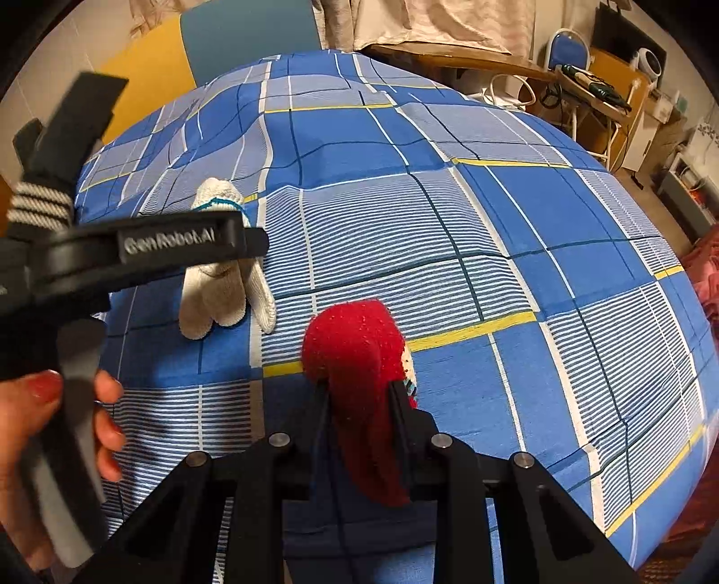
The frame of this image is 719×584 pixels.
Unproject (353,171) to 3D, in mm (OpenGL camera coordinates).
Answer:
(-3, 123, -217)

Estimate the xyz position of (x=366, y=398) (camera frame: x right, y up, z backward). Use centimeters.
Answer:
(0.4, -3.4, -10.9)

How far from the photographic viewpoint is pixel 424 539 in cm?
9.7

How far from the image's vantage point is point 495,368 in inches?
5.28

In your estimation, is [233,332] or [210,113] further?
[210,113]

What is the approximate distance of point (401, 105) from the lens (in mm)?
285

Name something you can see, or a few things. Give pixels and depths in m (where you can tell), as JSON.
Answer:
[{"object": "blue chair", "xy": [565, 49]}, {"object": "sheet", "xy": [494, 234], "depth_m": 0.176}, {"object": "beige cloth", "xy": [432, 22]}]

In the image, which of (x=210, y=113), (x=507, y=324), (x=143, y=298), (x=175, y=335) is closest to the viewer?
(x=507, y=324)

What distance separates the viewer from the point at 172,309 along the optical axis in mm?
178

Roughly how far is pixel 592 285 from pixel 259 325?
23.6cm

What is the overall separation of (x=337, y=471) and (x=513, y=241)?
186 mm

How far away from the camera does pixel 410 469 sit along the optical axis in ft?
0.227

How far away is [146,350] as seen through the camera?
0.538ft

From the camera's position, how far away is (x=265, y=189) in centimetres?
22.3

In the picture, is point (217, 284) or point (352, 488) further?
point (217, 284)

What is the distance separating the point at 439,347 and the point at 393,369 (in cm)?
4.0

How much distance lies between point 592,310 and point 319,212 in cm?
21.5

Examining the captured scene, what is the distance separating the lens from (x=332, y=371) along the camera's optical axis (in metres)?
0.111
